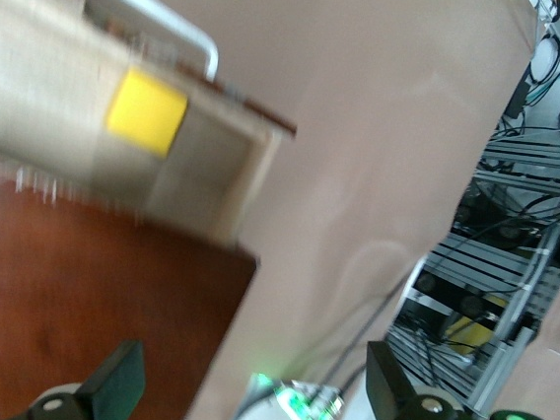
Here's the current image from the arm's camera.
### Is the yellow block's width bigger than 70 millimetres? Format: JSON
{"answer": false}

